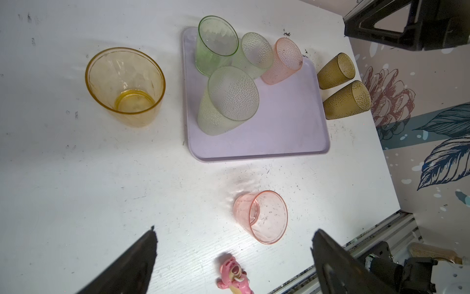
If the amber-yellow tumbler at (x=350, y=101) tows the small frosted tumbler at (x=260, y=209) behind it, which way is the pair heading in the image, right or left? Right
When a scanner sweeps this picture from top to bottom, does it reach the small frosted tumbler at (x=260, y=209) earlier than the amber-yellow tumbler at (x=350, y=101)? No
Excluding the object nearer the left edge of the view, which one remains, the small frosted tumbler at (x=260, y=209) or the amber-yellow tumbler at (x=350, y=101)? The amber-yellow tumbler
